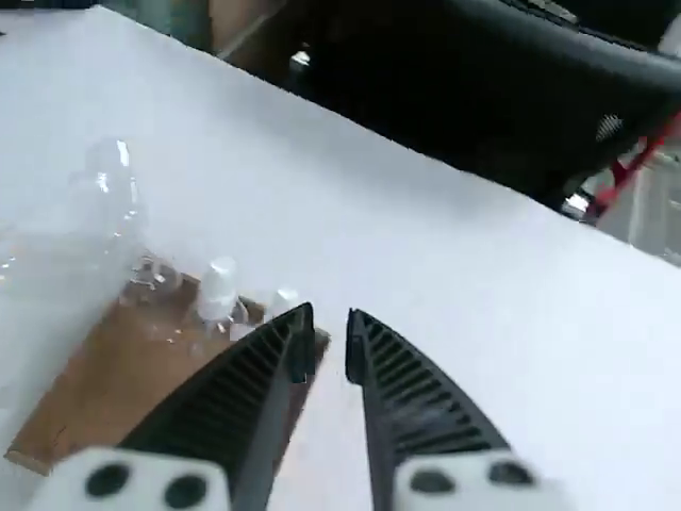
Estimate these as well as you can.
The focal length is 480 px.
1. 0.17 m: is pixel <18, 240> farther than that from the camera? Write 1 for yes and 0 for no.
1
